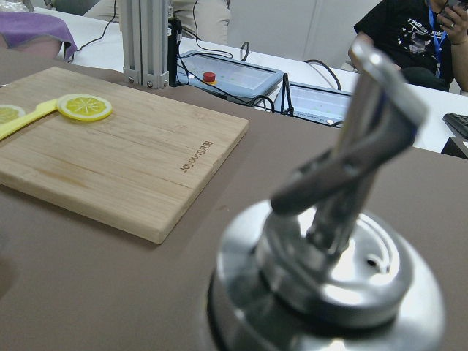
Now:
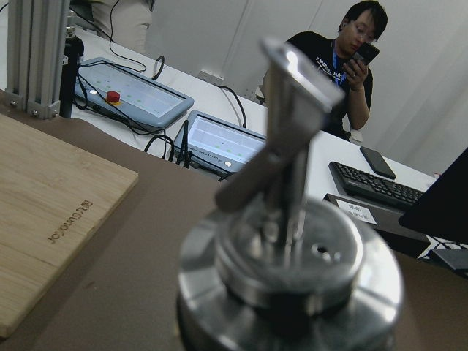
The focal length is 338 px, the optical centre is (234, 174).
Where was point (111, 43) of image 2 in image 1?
[197, 41]
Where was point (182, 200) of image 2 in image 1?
[294, 142]
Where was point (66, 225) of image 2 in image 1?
[193, 159]
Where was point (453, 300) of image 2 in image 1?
out of view
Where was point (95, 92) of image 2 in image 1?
[193, 76]
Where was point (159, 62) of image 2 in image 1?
[243, 50]
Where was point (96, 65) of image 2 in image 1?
[189, 57]
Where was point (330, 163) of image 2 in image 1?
[445, 115]
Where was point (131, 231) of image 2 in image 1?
[250, 167]
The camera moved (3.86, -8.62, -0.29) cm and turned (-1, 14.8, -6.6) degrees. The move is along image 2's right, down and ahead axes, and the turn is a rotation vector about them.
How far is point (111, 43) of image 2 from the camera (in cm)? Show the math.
Match in image 1: (197, 41)
Lens distortion: small
With the camera's turn undone = (197, 41) rotated by (1, -14.8, 6.6) degrees = (121, 17)
Parallax in y = 17 − 43 = -26 px
Pixels from centre = 17 − 174 = -157 px
Depth = (focal length × move down − pixels from centre × move ahead) ÷ parallax = (338 × (-8.62) − (-157) × (-0.29)) ÷ (-26) = (-2913.56 − 45.53) ÷ (-26) = -2959.09 ÷ (-26) = 113.8 cm
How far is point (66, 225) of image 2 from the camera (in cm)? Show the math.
Match in image 1: (193, 159)
Lens distortion: small
With the camera's turn undone = (193, 159) rotated by (1, -14.8, 6.6) degrees = (102, 142)
Parallax in y = 142 − 225 = -83 px
Pixels from centre = 142 − 174 = -32 px
Depth = (focal length × move down − pixels from centre × move ahead) ÷ parallax = (338 × (-8.62) − (-32) × (-0.29)) ÷ (-83) = (-2913.56 − 9.28) ÷ (-83) = -2922.84 ÷ (-83) = 35.2 cm
